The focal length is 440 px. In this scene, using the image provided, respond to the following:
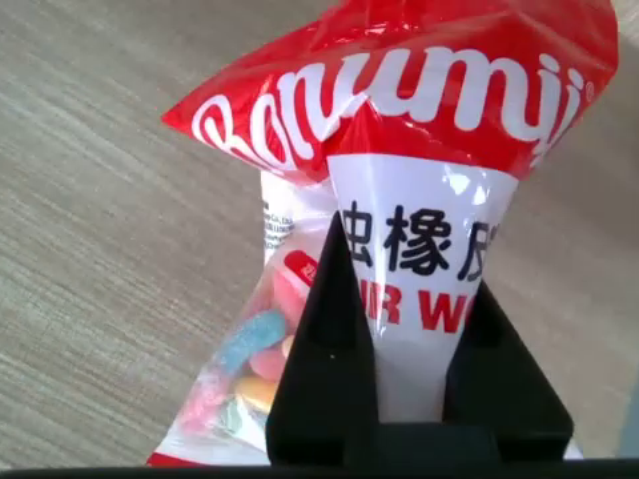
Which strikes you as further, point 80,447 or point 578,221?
point 578,221

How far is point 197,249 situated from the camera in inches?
8.67

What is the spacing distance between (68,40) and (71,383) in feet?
0.562

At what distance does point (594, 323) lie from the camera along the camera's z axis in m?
0.249

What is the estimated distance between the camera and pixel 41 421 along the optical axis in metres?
0.195

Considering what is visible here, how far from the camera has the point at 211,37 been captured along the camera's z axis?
0.244m

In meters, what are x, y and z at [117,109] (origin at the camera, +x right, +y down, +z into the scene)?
(-0.103, -0.067, 0.228)

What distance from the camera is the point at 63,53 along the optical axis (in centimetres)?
22.9

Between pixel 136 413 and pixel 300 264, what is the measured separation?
13.0 cm

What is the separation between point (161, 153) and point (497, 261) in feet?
0.634

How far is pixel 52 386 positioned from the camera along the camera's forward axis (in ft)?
0.650

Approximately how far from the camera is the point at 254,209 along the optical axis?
0.750 feet

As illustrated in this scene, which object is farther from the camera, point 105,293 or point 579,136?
point 579,136

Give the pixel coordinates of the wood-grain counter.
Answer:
[56, 200]

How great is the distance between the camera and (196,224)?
0.223m

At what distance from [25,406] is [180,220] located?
0.104m

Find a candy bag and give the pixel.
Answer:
[416,80]

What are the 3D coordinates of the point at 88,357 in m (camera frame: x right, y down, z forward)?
(-0.104, 0.053, 0.203)
